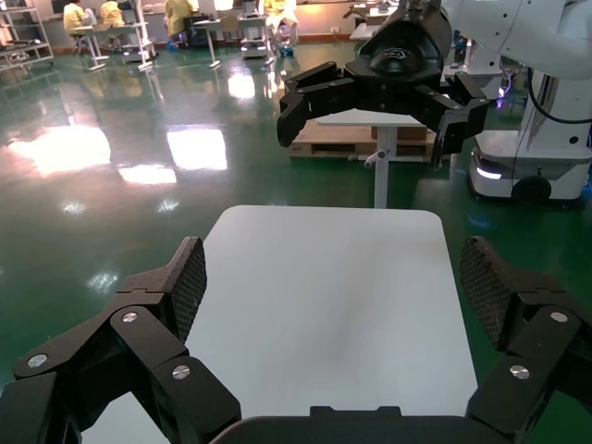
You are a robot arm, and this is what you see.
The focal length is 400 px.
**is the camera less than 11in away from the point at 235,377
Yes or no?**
No.

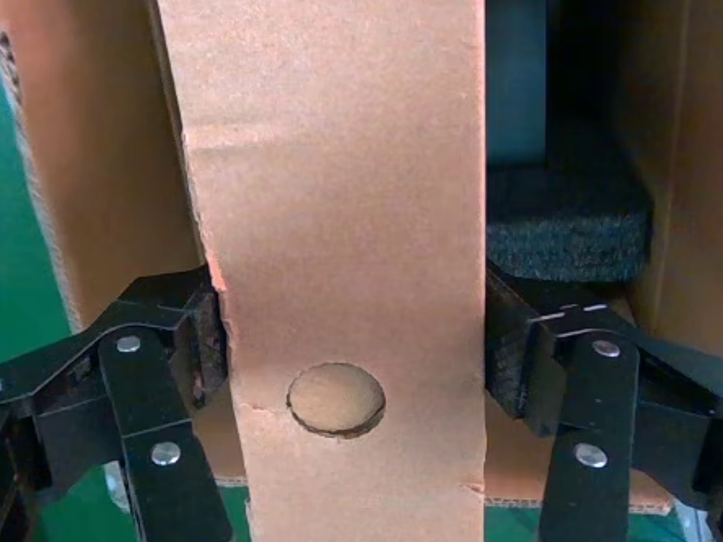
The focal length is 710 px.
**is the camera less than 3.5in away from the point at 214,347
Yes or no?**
No.

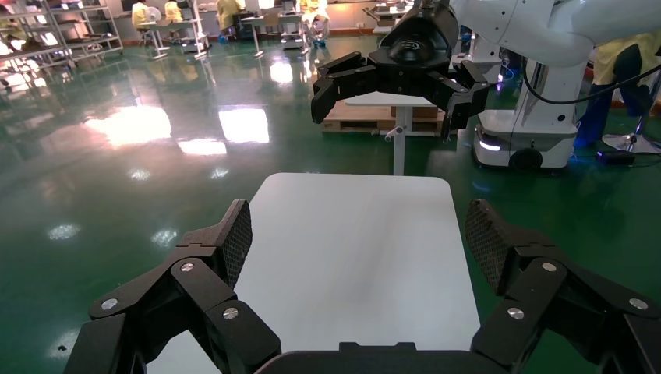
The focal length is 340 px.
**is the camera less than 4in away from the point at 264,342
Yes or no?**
Yes.

